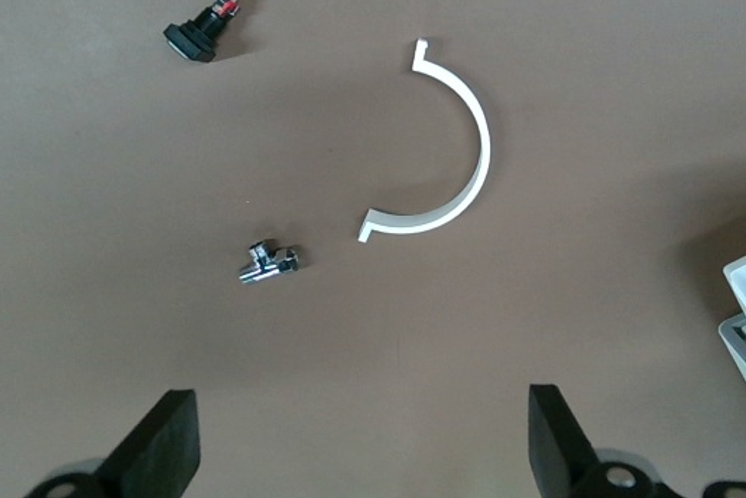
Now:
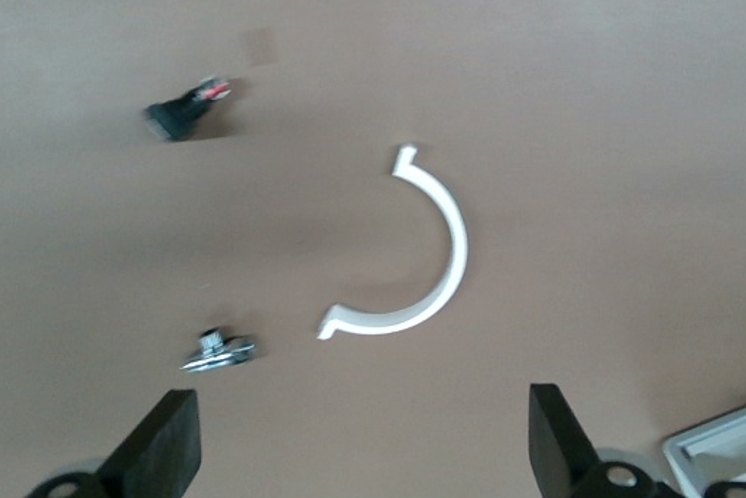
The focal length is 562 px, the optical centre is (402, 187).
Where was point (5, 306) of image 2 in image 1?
[75, 234]
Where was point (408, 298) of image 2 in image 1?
[439, 197]
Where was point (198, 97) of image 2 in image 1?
[214, 15]
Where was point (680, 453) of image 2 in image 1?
[734, 334]
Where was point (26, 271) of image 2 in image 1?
[88, 201]
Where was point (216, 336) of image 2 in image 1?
[263, 249]
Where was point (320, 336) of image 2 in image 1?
[359, 239]
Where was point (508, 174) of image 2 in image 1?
[528, 59]
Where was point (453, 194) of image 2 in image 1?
[473, 87]
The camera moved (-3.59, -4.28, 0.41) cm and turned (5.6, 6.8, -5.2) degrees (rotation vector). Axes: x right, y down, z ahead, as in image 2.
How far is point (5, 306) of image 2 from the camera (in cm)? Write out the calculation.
In image 1: (75, 234)
Lens distortion: small
Without the rotation = (75, 234) rotated by (-5.6, -6.8, 5.2) degrees = (-32, 260)
Shift in y = 260 - 306 = -46 px
Pixels from centre = 260 - 187 = 73 px
Depth = (focal length * move down - pixels from centre * move ahead) / shift = (562 * (-4.28) - 73 * 0.41) / (-46) = (-2405.36 - 29.93) / (-46) = -2435.29 / (-46) = 52.9 cm
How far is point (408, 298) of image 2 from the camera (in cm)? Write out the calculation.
In image 1: (439, 197)
Lens distortion: small
Without the rotation = (439, 197) rotated by (-5.6, -6.8, 5.2) degrees = (369, 252)
Shift in y = 252 - 298 = -46 px
Pixels from centre = 252 - 187 = 65 px
Depth = (focal length * move down - pixels from centre * move ahead) / shift = (562 * (-4.28) - 65 * 0.41) / (-46) = (-2405.36 - 26.65) / (-46) = -2432.01 / (-46) = 52.9 cm
